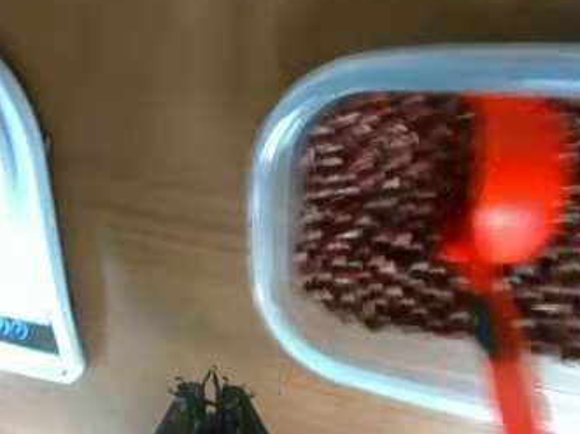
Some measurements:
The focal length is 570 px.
* **viewer distance to the scoop at (517,207):** 7.4 inches.
* **the tub at (265,210) distance from the scoop at (517,207):** 3.1 inches.
* **the surface at (575,296) to the surface at (435,37) dist:** 4.3 inches.
* **sensor-to-tub at (265,210) distance:** 7.7 inches.
* **viewer distance to the surface at (339,179):** 8.3 inches.
* **distance from camera to the surface at (435,37):** 9.1 inches.
* **range to the surface at (261,300):** 8.2 inches.
* **closest between the surface at (556,324) and the surface at (221,100):** The surface at (556,324).
